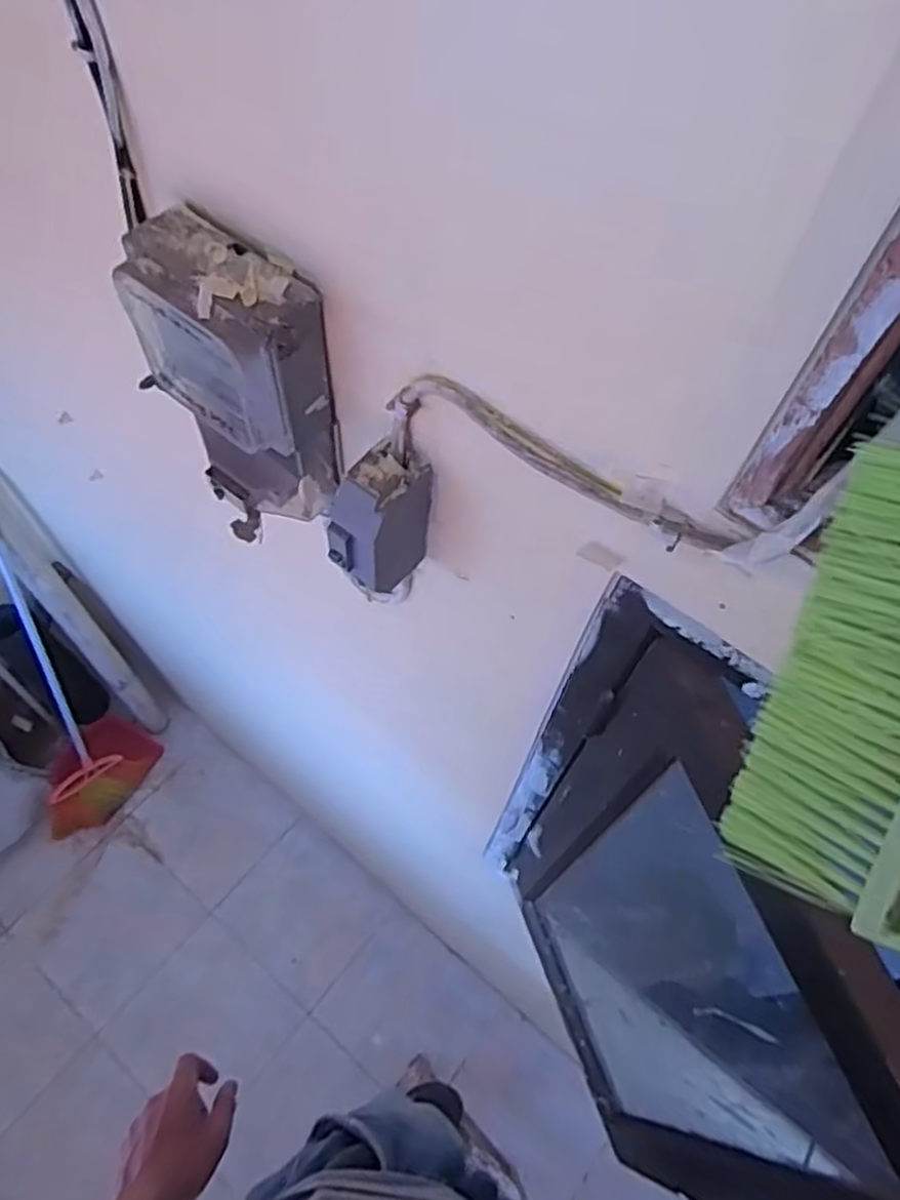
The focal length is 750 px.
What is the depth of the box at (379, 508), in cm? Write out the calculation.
Edge pixels: (385, 438), (385, 596)
Physical span ≈ 11.8 cm
Apparent span = 596 - 438 = 158 px
Depth = focal length · physical span / apparent span = 750 · 11.8 / 158 = 56.0 cm
